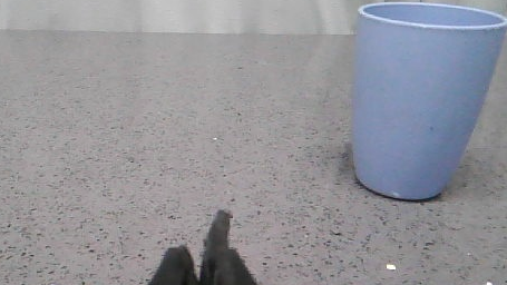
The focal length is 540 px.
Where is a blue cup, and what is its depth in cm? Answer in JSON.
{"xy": [425, 97], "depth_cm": 29.2}
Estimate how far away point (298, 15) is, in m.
0.776
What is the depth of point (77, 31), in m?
0.756
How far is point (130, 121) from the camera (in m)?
0.443
